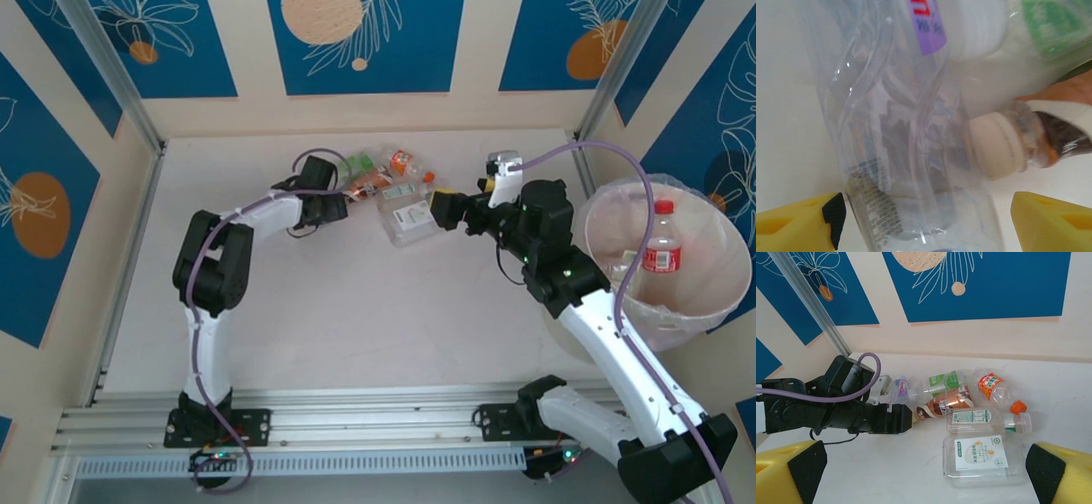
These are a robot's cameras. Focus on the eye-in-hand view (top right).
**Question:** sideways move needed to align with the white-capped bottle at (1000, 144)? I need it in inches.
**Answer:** 1.2 inches right

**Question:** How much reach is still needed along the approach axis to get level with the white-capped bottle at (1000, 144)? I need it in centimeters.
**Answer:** 0.8 centimeters

